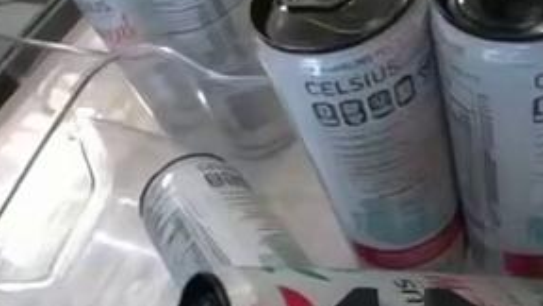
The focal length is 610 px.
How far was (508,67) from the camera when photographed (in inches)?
5.99

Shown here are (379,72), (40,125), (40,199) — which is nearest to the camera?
(379,72)

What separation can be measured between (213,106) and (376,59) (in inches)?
8.23

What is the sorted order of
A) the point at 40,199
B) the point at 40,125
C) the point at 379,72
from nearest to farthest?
the point at 379,72
the point at 40,199
the point at 40,125

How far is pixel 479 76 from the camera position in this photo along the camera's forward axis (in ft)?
0.524

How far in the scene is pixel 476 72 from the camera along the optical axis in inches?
6.28

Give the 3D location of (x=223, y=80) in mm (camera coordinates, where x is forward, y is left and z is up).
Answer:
(344, 25, 39)

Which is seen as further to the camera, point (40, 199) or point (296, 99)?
point (40, 199)

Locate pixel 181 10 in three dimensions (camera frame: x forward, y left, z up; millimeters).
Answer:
(311, 42, 68)

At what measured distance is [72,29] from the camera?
1.762 ft

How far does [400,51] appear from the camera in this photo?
16.7 centimetres

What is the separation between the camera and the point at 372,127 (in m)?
0.182

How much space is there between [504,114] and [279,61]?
64 mm

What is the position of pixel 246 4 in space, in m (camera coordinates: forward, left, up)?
(0.323, 0.011, 0.075)

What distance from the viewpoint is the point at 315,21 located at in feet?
0.571

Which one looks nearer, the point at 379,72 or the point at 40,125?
the point at 379,72

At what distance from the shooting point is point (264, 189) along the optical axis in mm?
363

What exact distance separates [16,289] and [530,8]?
13.06 inches

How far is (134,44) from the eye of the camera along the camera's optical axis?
0.368 metres

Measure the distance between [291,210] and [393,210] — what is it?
0.140 meters

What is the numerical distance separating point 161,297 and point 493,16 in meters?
0.244
